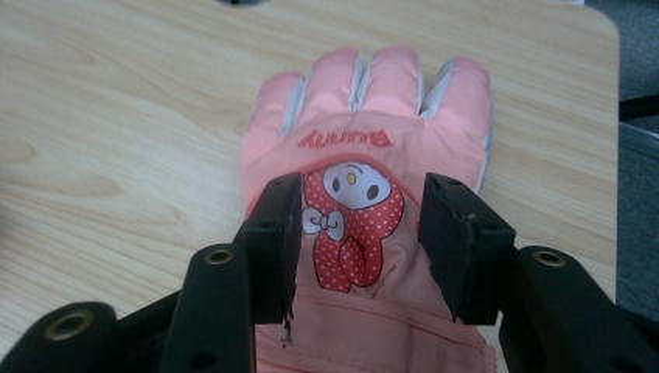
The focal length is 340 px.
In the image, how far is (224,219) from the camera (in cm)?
15.4

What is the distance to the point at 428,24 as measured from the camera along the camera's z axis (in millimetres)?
222

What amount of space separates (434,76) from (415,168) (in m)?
0.108

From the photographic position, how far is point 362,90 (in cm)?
13.9

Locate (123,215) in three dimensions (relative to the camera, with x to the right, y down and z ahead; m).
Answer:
(-0.093, 0.013, 0.153)

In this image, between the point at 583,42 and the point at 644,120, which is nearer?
the point at 583,42

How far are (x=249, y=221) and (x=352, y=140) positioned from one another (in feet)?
0.187

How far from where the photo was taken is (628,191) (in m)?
0.872

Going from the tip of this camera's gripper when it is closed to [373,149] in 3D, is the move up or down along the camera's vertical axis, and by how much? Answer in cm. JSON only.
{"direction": "up", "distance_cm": 1.9}

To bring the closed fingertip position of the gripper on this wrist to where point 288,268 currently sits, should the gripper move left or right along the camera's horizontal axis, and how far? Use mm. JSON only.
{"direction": "left", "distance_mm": 18}

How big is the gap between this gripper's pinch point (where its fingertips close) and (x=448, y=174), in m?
0.032

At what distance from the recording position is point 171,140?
17.2 cm

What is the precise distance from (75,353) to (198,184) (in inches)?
4.72

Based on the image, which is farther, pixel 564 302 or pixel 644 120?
pixel 644 120

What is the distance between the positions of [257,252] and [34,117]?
0.180 metres

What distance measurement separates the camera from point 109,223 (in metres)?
0.151

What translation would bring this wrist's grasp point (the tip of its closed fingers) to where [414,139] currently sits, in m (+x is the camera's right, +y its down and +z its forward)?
(0.021, -0.023, 0.007)

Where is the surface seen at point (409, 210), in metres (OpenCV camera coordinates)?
(0.022, 0.007, 0.094)

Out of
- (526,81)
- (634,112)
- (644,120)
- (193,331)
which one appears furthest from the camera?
(644,120)

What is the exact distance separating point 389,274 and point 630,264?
38.78 inches

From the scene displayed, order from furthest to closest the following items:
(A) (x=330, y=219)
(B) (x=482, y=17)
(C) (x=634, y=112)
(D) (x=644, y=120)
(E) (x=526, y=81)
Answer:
(D) (x=644, y=120) → (C) (x=634, y=112) → (B) (x=482, y=17) → (E) (x=526, y=81) → (A) (x=330, y=219)

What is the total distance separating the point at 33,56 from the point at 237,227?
0.166 meters

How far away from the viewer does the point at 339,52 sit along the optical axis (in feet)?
0.552

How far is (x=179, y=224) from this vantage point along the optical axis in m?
0.152

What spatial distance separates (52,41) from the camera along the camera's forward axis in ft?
0.660

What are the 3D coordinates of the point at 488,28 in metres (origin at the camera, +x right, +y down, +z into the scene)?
(0.106, -0.105, 0.223)
